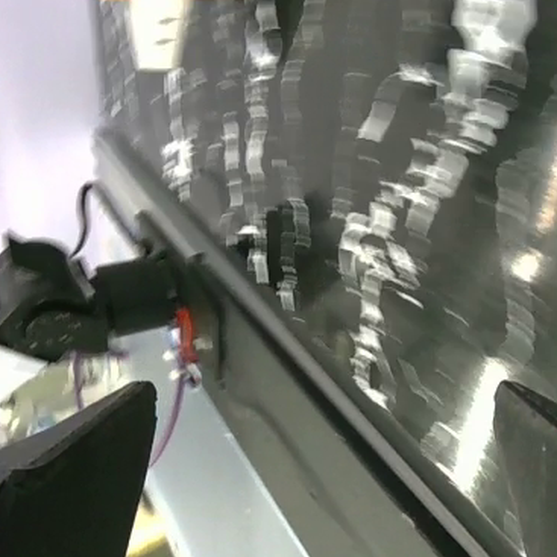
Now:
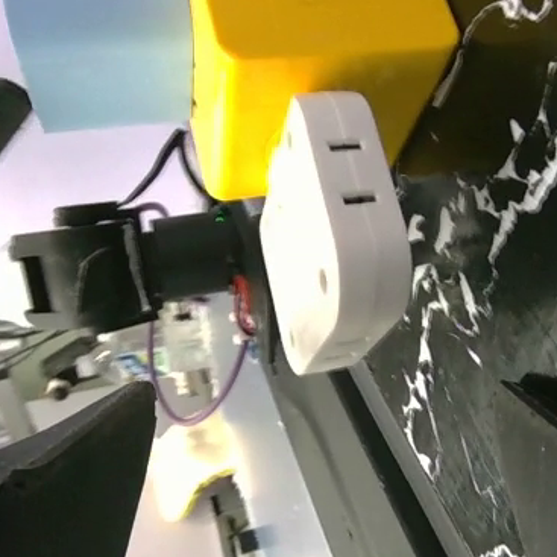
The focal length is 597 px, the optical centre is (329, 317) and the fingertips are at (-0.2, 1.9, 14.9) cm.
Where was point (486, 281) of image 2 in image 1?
[421, 248]
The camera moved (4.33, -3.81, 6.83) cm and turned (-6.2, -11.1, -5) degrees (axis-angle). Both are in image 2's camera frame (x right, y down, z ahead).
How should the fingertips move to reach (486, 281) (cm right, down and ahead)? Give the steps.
Match in image 1: (421, 248)
Lens distortion: small
With the camera's turn undone = (421, 248) rotated by (6.2, 11.1, 5) degrees = (557, 190)
Disparity in y = 190 - 281 = -91 px
Pixels from centre = 190 - 317 = -127 px
Depth = (focal length * move down - pixels from centre * move ahead) / disparity = (597 * (-3.81) - (-127) * 6.83) / (-91) = (-2274.57 - (-867.41)) / (-91) = -1407.16 / (-91) = 15.5 cm
Right of the camera = (x - centre x) * depth / focal length = (486 - 329) * 15.5 / 597 = 4.1 cm
Down from the camera = (y - centre y) * depth / focal length = (281 - 317) * 15.5 / 597 = -0.9 cm
Offset = (right, down, depth) - fingertips = (4.1, -0.9, 15.5) - (-0.2, 1.9, 14.9) = (4.3, -2.8, 0.6) cm
Would closing now pinch that exact spot? no
